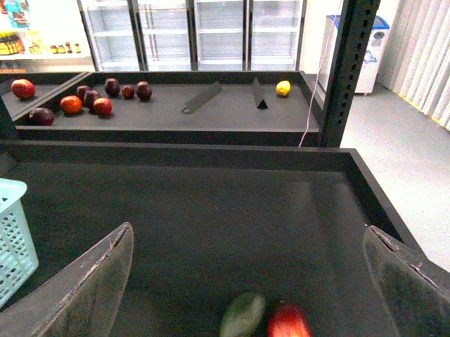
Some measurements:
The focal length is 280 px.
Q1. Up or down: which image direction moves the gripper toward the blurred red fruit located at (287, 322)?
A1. down

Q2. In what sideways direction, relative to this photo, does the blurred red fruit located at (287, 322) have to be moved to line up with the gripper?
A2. left

